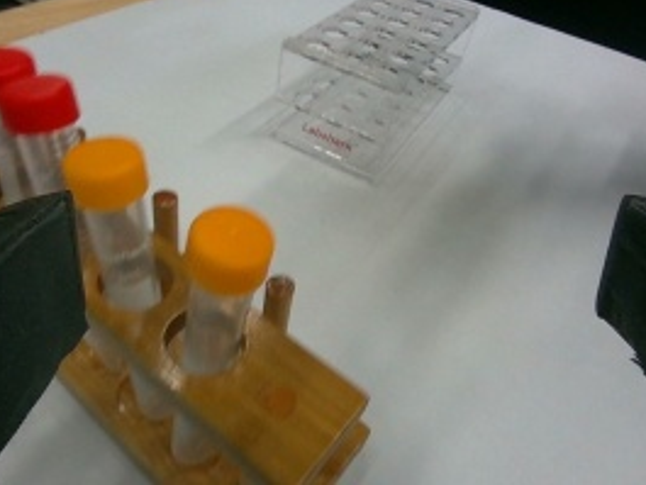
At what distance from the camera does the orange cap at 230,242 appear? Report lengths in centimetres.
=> Approximately 12.4 cm.
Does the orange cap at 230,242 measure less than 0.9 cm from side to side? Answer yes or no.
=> No.
